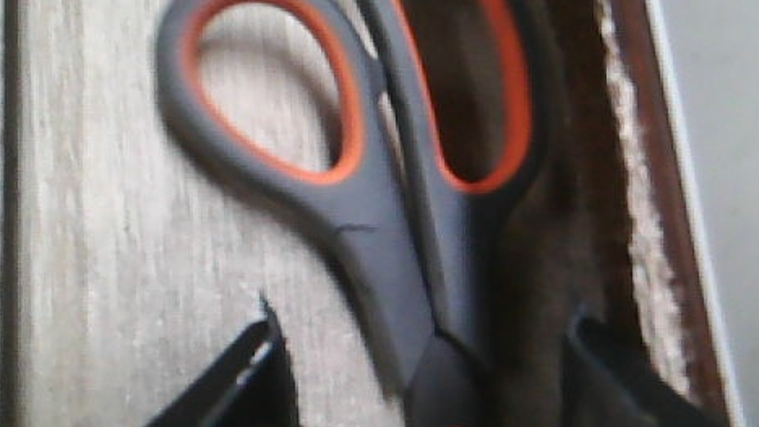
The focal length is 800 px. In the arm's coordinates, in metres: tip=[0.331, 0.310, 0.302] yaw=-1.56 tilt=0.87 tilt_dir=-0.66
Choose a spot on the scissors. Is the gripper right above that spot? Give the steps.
Scissors: pixel (401, 166)
Spot straight below the gripper: (446, 382)
Gap right in the picture ≈ 0.016 m, after correcting for the viewing angle (in raw pixels, the point is left of the landing spot)
Gap up in the picture ≈ 0.044 m
Picture right, in the arm's axes = (cos(yaw), sin(yaw)) = (cos(-1.56), sin(-1.56)) = (0.011, -1.000)
Picture up, in the arm's axes = (-sin(yaw), cos(yaw)) = (1.000, 0.011)
Move = gap right × picture right + gap up × picture up = 0.016 × (0.011, -1.000) + 0.044 × (1.000, 0.011) = (0.044, -0.016) m
Target = tip + move = (0.331, 0.310) + (0.044, -0.016) = (0.375, 0.294) m
Length of the move = √(0.044² + (-0.016)²) = 0.047 m
Lined up (within 0.02 m)? 0.047 ≥ 0.02, so no
